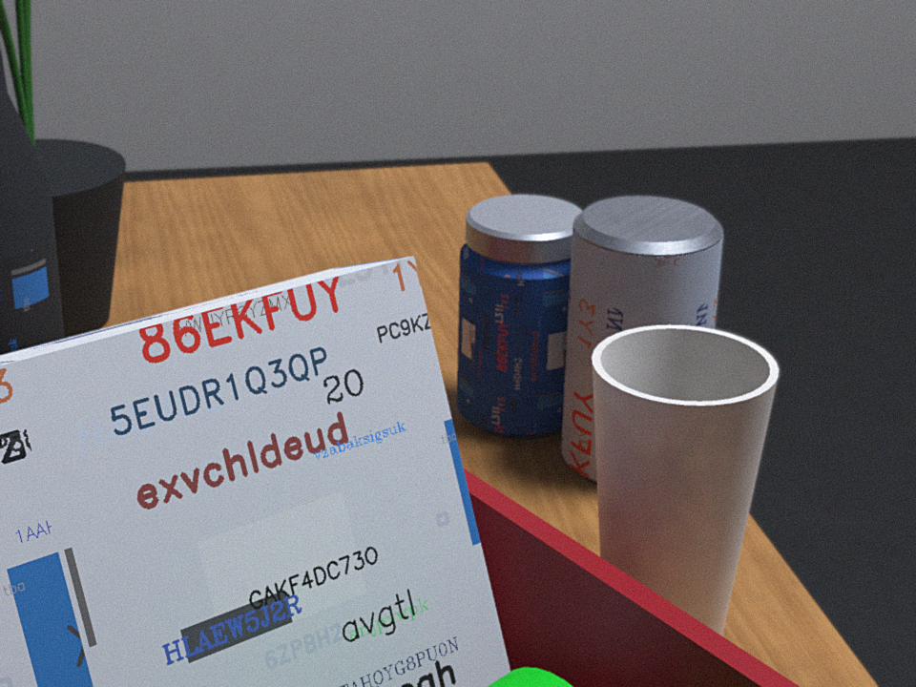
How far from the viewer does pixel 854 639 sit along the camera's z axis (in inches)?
74.52

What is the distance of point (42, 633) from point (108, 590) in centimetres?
2.3

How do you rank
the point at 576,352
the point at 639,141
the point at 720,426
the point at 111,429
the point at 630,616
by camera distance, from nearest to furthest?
the point at 111,429, the point at 630,616, the point at 720,426, the point at 576,352, the point at 639,141

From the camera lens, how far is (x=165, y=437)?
50.0 centimetres

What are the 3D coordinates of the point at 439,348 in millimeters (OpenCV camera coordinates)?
(-10, 3, 891)

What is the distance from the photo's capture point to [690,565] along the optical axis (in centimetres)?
61.7

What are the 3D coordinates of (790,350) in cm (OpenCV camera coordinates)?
(52.0, 1.1, 259.9)

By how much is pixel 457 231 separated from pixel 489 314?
0.29 metres

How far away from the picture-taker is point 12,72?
84.9cm

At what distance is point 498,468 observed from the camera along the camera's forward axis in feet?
2.54

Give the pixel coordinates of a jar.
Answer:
(514, 315)

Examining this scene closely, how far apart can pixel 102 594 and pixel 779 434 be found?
6.360 ft

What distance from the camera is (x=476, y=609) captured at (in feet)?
1.85

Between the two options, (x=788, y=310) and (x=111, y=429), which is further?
(x=788, y=310)

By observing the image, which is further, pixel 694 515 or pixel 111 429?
pixel 694 515

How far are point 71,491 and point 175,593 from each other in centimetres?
4.5

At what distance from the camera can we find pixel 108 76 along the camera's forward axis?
3.22 meters

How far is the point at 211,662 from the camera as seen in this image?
1.660 feet
